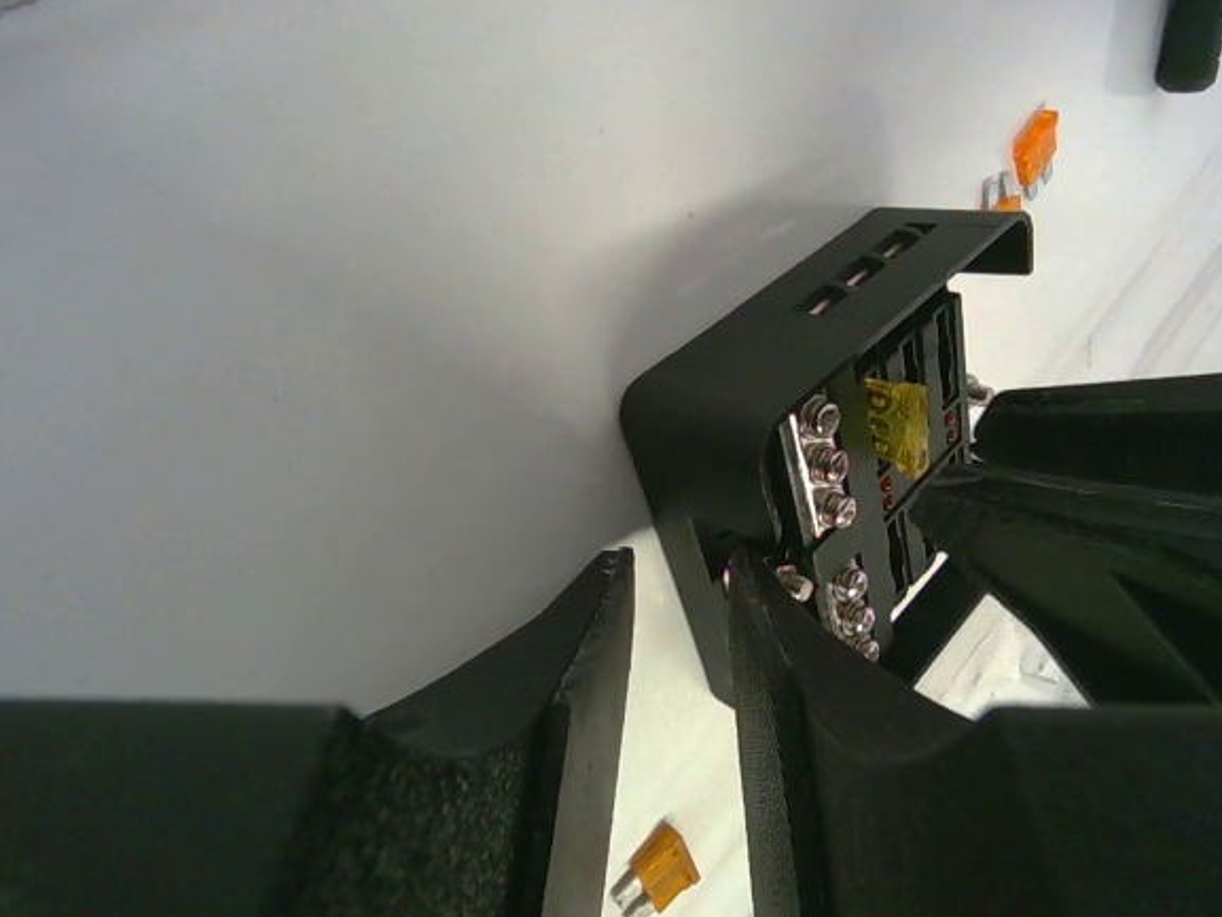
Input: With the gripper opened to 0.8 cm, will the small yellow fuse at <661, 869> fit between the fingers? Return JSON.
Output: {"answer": false}
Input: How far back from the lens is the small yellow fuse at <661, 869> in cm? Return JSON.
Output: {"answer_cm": 18}
